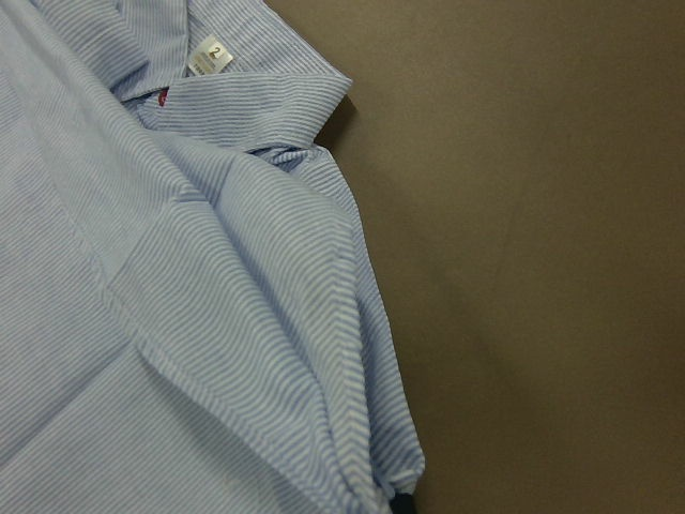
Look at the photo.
Operator: Tell me: the surface at (622, 241) or the surface at (170, 371), which is nearer the camera? Reply in plain English.
Robot: I'd say the surface at (170, 371).
Operator: Tell me: the surface at (415, 210) or the surface at (105, 273), which is nearer the camera? Reply in plain English.
Robot: I'd say the surface at (105, 273).
Operator: Estimate the camera's range to the surface at (575, 396). Roughly is fine. Reply in plain English.
Robot: Roughly 0.23m.
Operator: camera to the surface at (532, 438) distance pls
Roughly is fine. Reply in plain English.
Robot: It's roughly 0.23m from the lens.
Operator: Compute the depth of the surface at (511, 373) in camera coordinates. Roughly is fine. Reply in plain English.
Robot: 0.23m, roughly.
